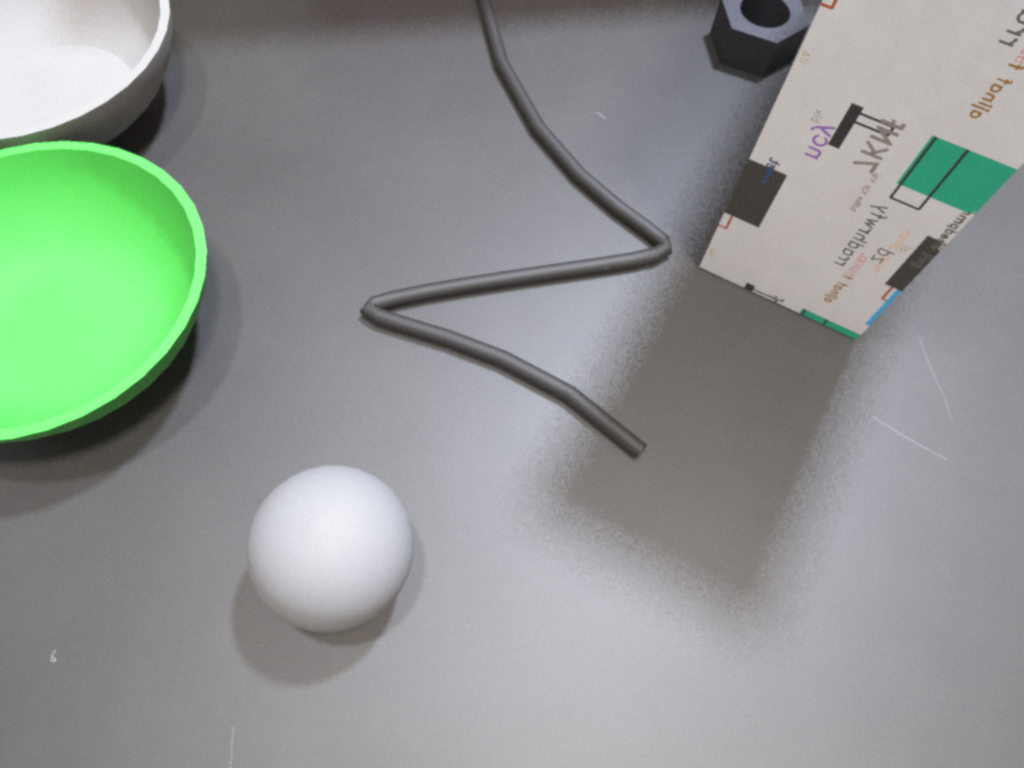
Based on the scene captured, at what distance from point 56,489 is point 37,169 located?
0.104 m

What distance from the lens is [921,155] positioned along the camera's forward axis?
0.609ft

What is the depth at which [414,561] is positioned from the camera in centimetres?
21.5

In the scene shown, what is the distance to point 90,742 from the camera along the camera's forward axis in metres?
0.192

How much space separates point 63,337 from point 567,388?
0.534 feet

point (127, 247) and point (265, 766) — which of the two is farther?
point (127, 247)

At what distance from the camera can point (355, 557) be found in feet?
0.578

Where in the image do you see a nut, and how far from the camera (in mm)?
(754, 41), 293 mm

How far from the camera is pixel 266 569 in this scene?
0.177 m

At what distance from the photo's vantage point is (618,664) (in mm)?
205

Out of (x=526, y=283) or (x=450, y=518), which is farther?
(x=526, y=283)

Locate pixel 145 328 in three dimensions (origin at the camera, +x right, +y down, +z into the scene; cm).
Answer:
(-11.9, -1.8, 24.0)

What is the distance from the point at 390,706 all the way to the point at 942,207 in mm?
197

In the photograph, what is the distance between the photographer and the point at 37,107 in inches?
10.98

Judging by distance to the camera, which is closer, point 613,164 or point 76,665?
point 76,665

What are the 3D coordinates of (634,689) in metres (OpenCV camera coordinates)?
(0.034, 0.084, 0.203)

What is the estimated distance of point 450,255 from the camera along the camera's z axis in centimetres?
26.2

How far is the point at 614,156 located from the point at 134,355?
0.605ft
